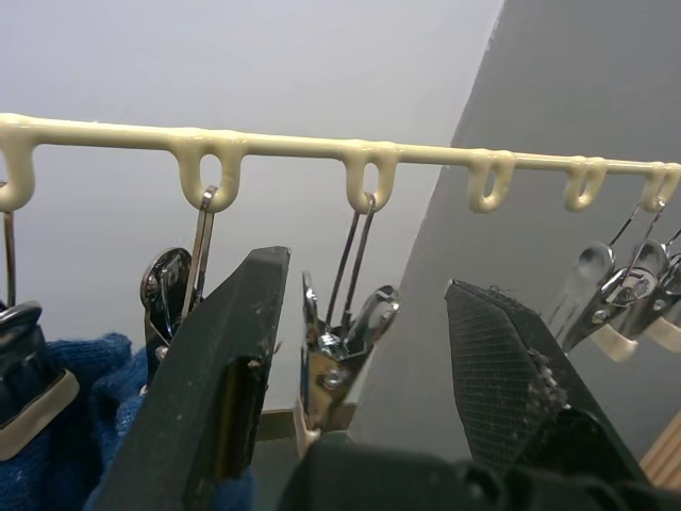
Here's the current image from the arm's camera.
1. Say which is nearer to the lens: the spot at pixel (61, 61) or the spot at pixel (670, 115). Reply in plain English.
the spot at pixel (670, 115)
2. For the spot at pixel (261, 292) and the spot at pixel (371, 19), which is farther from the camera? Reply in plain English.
I think the spot at pixel (371, 19).
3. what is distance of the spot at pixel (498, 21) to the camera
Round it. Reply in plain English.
I'd say 0.63 m.
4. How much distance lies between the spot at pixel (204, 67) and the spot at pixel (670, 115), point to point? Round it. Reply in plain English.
That's roughly 0.52 m.
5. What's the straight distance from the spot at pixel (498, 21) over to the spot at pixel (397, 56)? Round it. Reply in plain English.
They're about 0.17 m apart.
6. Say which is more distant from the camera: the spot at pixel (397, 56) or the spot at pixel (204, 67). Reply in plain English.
The more distant is the spot at pixel (397, 56).
